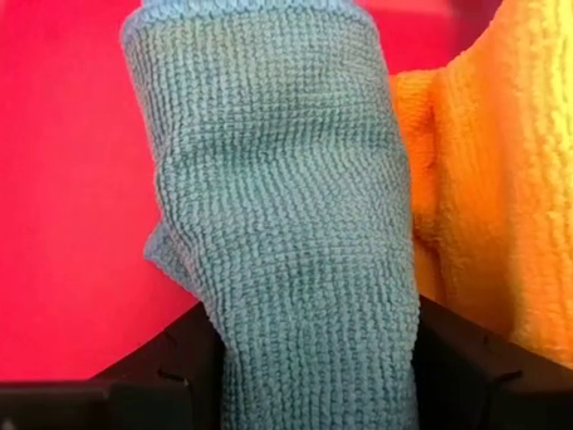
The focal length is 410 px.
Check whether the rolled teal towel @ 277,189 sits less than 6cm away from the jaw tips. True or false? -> true
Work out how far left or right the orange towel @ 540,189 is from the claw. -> right: 3.5cm
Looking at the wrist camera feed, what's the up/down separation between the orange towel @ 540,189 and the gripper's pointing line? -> up: 3.9cm
